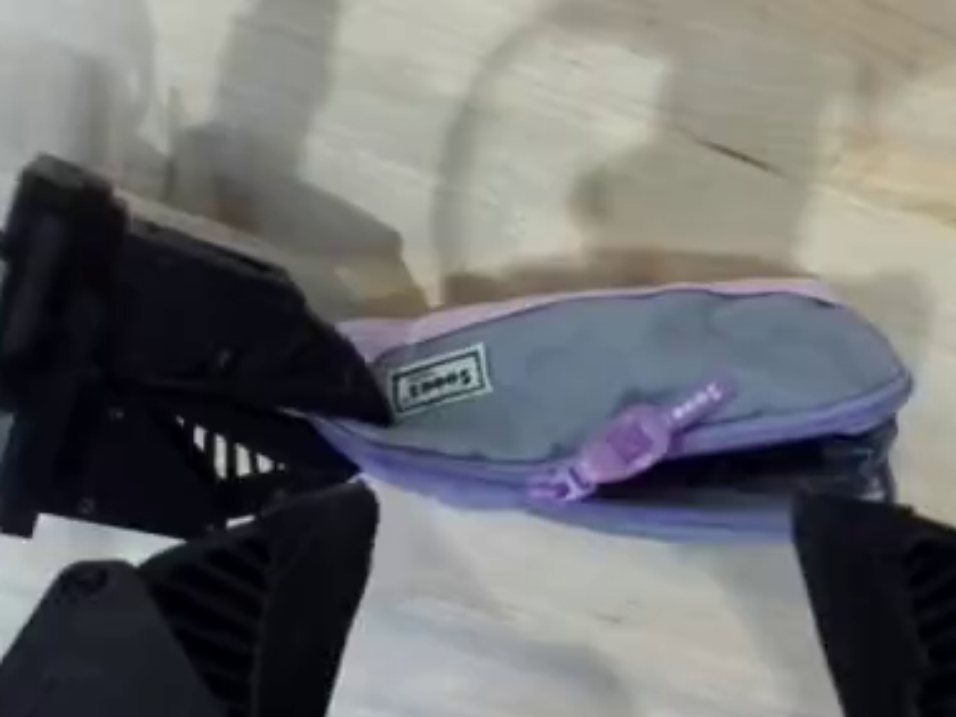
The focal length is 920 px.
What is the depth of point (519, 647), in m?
0.433
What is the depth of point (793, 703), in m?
0.439
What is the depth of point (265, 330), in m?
0.277
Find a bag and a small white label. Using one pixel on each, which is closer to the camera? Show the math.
Bag: at (620, 411), depth ≈ 29.6 cm
Small white label: at (446, 378), depth ≈ 33.4 cm
Depths: 29.6 < 33.4
Closer to the camera: bag
